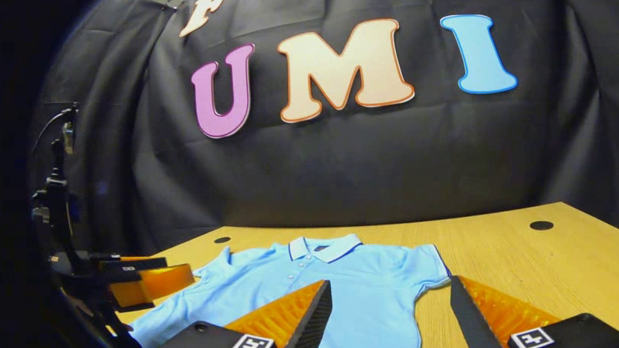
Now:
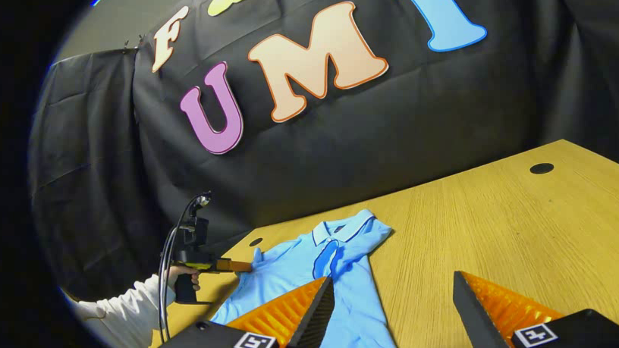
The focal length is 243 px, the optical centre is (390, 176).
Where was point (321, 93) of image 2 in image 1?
[339, 104]
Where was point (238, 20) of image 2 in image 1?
[281, 9]
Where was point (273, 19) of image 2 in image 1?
[315, 17]
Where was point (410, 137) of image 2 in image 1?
[416, 170]
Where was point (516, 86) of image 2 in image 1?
[530, 140]
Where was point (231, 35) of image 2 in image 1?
[269, 21]
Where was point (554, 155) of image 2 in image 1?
[554, 214]
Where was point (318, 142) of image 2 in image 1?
[320, 154]
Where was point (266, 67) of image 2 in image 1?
[292, 62]
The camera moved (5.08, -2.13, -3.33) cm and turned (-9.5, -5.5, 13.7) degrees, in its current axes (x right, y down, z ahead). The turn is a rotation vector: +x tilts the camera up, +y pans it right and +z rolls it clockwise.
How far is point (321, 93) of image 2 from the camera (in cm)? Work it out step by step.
In image 1: (339, 104)
Lens distortion: too large to triangulate
Estimated depth ≈ 59.2 cm
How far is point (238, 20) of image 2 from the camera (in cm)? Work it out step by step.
In image 1: (281, 9)
Lens distortion: too large to triangulate
Estimated depth ≈ 51.8 cm
